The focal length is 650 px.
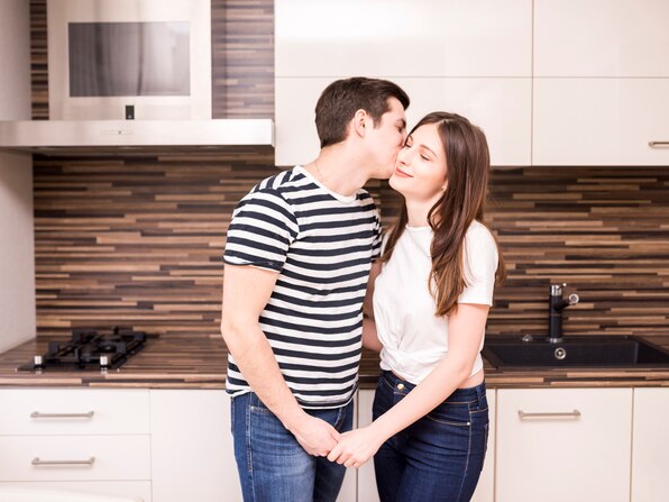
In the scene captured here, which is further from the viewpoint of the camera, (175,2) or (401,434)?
(175,2)

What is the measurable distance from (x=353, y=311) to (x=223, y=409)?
71 cm

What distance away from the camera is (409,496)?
4.92ft

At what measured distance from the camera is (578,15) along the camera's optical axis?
6.94 feet

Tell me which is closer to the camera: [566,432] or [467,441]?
[467,441]

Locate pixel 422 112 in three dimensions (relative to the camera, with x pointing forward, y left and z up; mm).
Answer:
(2131, -288, 450)

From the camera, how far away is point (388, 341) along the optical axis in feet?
5.08

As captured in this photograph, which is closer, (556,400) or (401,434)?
(401,434)

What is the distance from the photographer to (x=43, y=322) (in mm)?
2541

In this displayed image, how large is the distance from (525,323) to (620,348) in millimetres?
354

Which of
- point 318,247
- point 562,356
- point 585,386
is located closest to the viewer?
point 318,247

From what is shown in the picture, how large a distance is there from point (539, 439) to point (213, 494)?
1023mm

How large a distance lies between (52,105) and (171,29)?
0.47 metres

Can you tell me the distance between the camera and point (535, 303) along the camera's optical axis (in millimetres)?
2566

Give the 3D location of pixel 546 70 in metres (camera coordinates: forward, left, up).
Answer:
(2.13, -0.69, 0.59)

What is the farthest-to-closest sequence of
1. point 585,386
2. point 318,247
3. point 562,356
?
point 562,356 > point 585,386 > point 318,247

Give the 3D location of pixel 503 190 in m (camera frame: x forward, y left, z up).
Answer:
(2.53, -0.66, 0.24)

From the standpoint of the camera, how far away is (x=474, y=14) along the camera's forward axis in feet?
6.96

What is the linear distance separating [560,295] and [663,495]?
742 mm

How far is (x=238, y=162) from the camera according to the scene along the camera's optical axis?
249 cm

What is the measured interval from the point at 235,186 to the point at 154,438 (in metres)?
0.98

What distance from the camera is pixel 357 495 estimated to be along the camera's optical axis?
2025mm

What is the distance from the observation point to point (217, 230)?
2.52 meters
